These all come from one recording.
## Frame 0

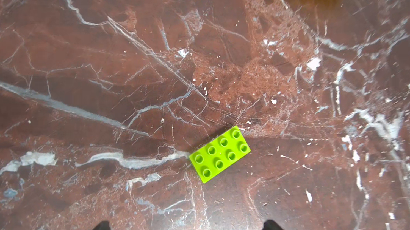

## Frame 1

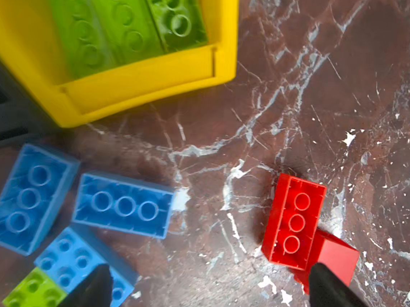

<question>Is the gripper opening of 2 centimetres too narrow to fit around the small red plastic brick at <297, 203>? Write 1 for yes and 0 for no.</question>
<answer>1</answer>
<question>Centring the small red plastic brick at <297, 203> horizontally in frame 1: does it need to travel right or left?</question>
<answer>Left</answer>
